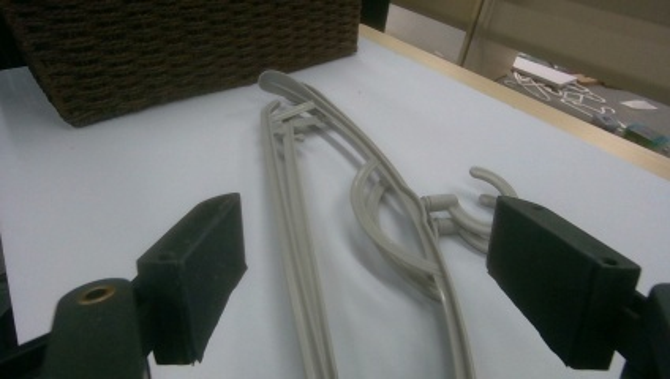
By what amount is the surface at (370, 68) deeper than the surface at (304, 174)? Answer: 173 millimetres
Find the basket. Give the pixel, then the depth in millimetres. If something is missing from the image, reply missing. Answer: (182, 48), 353 millimetres
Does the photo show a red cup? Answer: no
